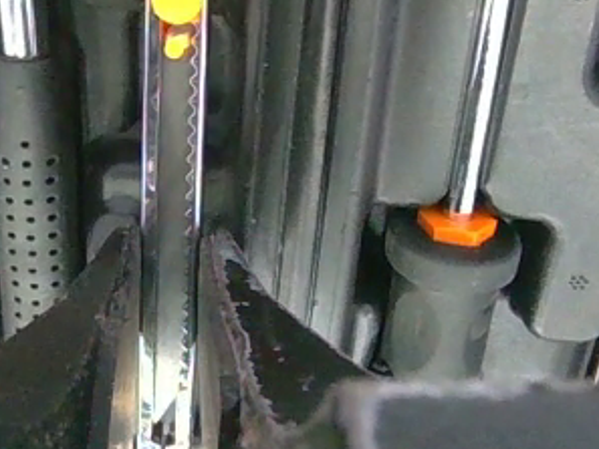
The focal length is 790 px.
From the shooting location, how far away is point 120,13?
152 mm

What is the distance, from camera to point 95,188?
16.3cm

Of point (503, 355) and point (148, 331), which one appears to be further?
point (503, 355)

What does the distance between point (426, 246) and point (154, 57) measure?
0.206ft

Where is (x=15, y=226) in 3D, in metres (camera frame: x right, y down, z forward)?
(-0.060, 0.001, 0.162)

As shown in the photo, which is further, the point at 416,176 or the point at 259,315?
the point at 416,176

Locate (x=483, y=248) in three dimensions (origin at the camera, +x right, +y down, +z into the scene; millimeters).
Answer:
(34, 4, 156)

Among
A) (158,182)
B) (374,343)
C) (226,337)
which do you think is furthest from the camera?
(374,343)

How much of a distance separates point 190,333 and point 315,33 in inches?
2.38

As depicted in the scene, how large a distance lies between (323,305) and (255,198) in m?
0.028

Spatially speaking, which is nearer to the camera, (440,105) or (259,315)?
(259,315)

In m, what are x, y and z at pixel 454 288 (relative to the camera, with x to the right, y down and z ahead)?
(0.028, 0.012, 0.156)

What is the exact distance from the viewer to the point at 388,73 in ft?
0.461

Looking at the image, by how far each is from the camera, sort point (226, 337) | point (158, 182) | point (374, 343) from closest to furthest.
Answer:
point (226, 337) < point (158, 182) < point (374, 343)

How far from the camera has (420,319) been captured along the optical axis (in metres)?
0.162

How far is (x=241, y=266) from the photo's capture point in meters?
0.123

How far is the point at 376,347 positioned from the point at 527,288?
0.106 ft

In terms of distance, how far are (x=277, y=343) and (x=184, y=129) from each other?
5.6cm

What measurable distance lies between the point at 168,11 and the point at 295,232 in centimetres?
4.9

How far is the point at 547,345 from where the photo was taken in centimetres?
17.5

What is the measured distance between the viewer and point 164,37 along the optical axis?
13.0cm

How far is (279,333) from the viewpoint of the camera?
96mm

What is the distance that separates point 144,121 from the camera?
0.135 m
